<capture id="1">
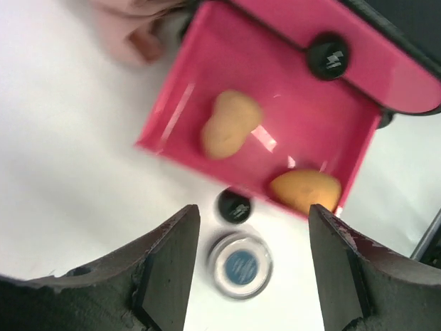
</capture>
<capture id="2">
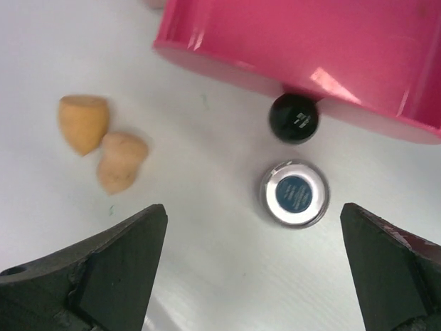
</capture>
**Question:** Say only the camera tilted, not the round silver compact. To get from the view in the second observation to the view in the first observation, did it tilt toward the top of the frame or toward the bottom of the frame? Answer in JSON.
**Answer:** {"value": "toward the top of the frame"}

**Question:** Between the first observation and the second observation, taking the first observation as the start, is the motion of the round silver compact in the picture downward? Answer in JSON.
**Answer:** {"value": "no"}

